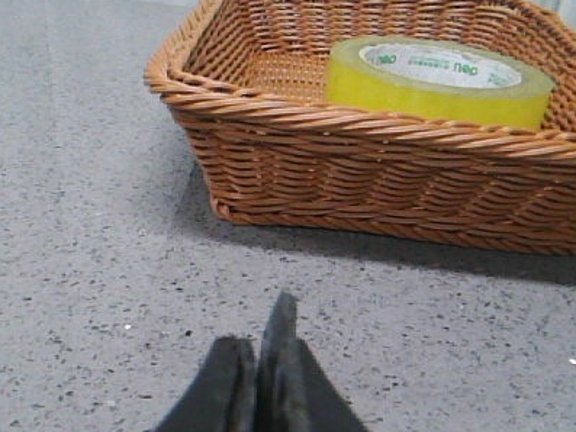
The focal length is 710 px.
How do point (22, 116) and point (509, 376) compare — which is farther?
point (22, 116)

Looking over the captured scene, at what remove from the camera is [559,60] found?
45.7 cm

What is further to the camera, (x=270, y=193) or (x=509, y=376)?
(x=270, y=193)

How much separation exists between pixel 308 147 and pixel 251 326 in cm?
7.3

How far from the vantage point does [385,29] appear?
569 mm

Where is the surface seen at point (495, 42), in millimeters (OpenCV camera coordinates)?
(160, -134, 559)

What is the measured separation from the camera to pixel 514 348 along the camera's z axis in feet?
0.859

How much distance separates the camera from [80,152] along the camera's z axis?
37.4cm

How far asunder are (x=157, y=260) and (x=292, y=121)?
7.9 cm

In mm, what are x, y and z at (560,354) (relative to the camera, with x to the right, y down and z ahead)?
(99, 50, 263)

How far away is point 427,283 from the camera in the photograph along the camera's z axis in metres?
0.296

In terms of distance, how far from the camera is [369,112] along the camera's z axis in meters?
0.271

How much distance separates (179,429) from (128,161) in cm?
29.9

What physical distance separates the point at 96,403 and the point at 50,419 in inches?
0.55

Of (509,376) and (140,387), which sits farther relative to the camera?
(509,376)

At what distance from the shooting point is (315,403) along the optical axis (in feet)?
0.302

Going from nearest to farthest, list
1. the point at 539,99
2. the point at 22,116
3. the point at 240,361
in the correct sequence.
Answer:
the point at 240,361 → the point at 539,99 → the point at 22,116

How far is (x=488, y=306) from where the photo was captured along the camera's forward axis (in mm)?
285

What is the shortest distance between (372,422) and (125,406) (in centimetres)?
7.5

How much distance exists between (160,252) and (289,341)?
0.188 meters

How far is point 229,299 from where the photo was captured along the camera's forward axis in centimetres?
26.8

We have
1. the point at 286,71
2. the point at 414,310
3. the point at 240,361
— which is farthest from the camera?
the point at 286,71

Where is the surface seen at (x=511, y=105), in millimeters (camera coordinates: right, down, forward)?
(100, -50, 324)
